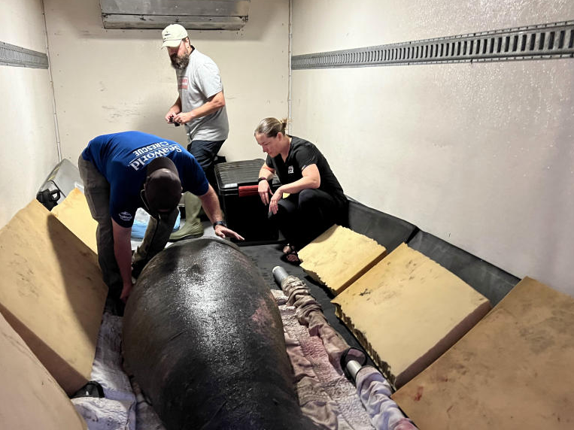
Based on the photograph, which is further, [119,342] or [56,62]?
[56,62]

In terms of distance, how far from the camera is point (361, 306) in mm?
2474

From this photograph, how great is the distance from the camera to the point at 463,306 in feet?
6.74

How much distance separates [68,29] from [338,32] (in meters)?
2.69

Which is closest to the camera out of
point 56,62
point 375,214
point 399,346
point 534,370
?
point 534,370

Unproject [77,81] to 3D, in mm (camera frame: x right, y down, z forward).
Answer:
(-2143, -1365, 4705)

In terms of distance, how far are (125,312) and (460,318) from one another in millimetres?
1442

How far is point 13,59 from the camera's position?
10.3ft

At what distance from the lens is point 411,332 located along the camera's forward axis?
2.11 m

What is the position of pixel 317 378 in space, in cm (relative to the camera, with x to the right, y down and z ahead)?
(13, 71, 199)

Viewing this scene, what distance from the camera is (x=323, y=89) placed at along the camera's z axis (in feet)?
14.3

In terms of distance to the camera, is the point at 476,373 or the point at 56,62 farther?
the point at 56,62

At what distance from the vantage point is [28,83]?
356 cm

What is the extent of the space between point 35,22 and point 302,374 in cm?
392

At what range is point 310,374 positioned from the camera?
198 centimetres

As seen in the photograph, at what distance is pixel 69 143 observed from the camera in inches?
189

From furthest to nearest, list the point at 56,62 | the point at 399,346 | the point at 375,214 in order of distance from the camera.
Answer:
the point at 56,62
the point at 375,214
the point at 399,346

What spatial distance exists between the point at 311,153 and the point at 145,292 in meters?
1.86

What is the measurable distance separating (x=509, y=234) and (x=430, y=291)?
0.43 m

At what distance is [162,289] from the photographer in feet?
5.77

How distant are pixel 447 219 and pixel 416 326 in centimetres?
71

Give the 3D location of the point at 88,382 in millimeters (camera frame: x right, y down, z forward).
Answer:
(-795, 670, 1799)

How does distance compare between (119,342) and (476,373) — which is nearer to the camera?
(476,373)
